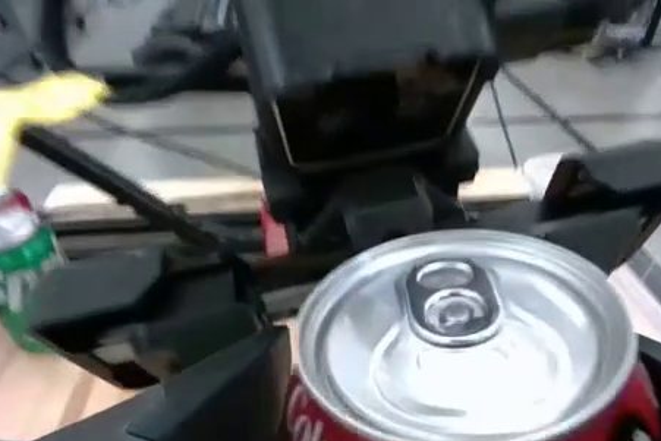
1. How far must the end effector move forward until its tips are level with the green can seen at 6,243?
Estimated 25.4 centimetres.
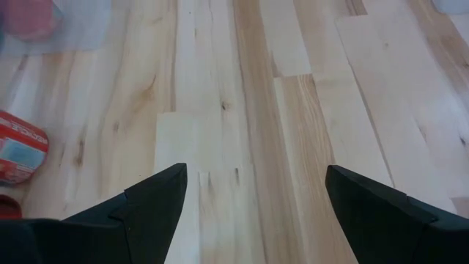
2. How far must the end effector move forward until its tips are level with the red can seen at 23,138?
Estimated 10.6 centimetres.
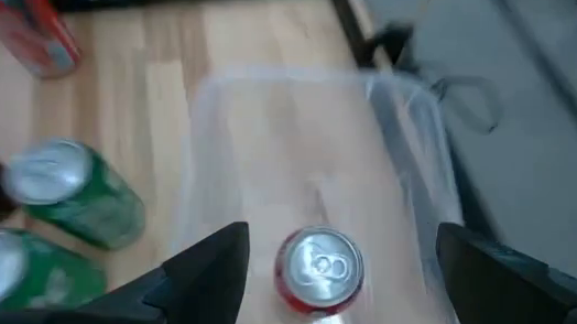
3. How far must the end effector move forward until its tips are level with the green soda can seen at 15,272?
Estimated 9.7 centimetres.
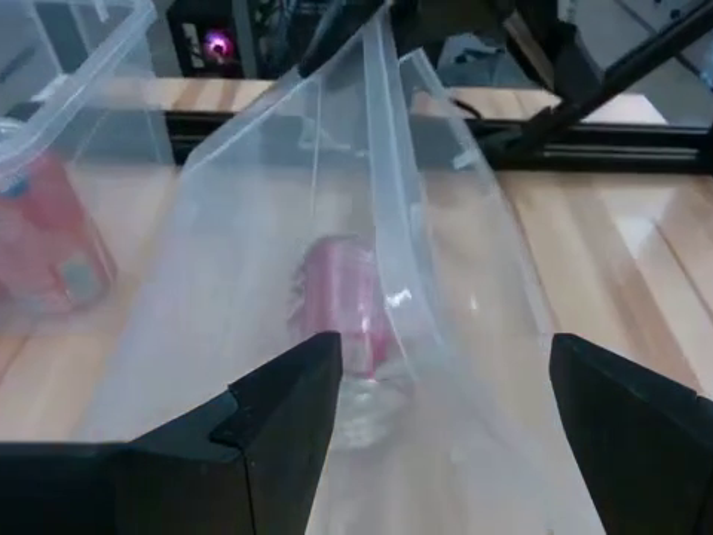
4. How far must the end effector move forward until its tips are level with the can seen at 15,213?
Estimated 17.1 centimetres.
